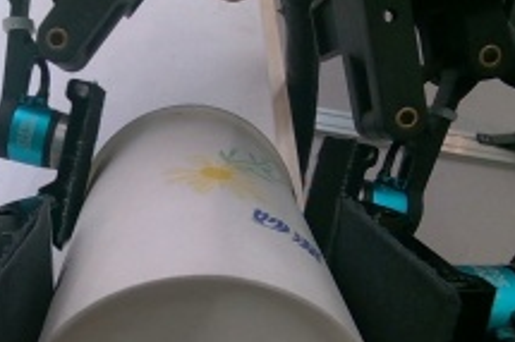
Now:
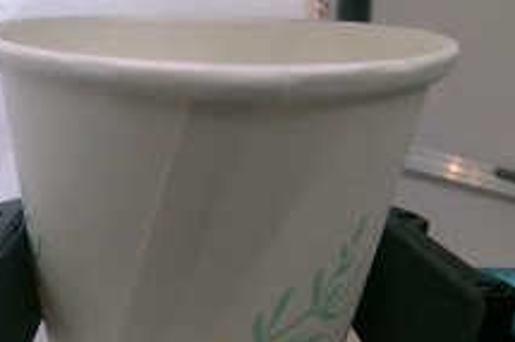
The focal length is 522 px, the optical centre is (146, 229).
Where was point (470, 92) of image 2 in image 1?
hidden
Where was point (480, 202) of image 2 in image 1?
[463, 169]
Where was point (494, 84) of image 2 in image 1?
hidden
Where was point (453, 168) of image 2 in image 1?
hidden
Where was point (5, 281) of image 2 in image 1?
on the gripper
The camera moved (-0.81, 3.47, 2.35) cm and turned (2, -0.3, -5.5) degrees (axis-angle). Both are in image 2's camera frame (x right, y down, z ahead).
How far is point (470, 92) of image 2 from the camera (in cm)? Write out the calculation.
Same point in image 1: hidden, so can't triangulate
Depth by eye ≈ 134.0 cm
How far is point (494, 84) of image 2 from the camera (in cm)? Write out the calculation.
Same point in image 1: hidden, so can't triangulate
Depth by eye ≈ 137.4 cm
